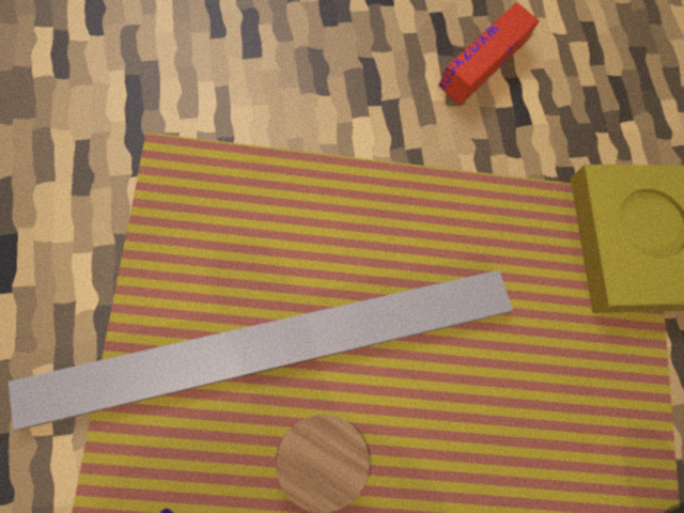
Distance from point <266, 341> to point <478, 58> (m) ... 0.172 m
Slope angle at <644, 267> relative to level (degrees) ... 0°
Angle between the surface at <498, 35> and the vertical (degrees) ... 90°
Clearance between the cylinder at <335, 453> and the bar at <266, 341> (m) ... 0.025 m
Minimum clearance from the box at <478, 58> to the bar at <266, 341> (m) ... 0.090 m
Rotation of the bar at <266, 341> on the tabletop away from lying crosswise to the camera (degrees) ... 14°
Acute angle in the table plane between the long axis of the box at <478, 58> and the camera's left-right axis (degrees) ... 47°
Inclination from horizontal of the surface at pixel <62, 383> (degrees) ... 0°
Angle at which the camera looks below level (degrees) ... 72°
